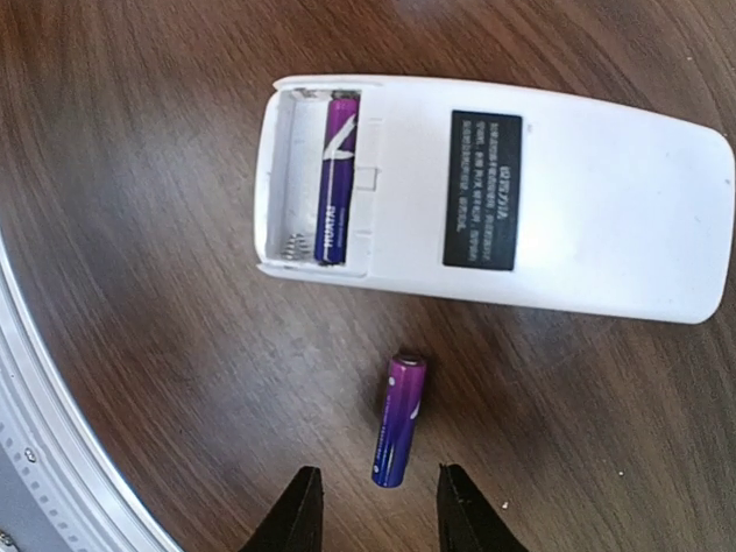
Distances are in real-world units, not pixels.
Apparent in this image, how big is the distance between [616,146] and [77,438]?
0.251 meters

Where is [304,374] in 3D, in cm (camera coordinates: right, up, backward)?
(-2.0, -3.1, -12.1)

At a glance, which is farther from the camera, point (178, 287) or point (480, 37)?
point (178, 287)

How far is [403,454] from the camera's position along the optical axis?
0.110 m

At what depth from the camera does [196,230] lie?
0.122m

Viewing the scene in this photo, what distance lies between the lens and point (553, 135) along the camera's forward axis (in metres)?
0.081

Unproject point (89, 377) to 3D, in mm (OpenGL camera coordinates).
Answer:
(-127, -46, -145)

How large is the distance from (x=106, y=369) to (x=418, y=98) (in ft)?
0.519

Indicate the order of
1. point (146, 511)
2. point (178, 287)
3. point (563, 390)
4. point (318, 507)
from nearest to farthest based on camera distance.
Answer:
1. point (318, 507)
2. point (563, 390)
3. point (178, 287)
4. point (146, 511)

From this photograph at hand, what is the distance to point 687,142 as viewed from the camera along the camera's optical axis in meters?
0.074

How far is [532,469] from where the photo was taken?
0.112 metres

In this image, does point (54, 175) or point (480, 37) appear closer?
point (480, 37)

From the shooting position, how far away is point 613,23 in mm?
87

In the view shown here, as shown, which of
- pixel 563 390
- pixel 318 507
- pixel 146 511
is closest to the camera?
pixel 318 507

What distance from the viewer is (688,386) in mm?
97

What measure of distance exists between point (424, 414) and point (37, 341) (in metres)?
0.189

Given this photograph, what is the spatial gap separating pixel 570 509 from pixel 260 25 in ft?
0.646

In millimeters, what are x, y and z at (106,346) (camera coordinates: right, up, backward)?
(-109, -30, -139)

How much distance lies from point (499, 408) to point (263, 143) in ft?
0.334

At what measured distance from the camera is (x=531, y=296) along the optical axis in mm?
88

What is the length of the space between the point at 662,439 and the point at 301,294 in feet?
0.433

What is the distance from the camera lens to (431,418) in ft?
0.378

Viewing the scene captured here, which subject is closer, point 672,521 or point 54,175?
point 672,521
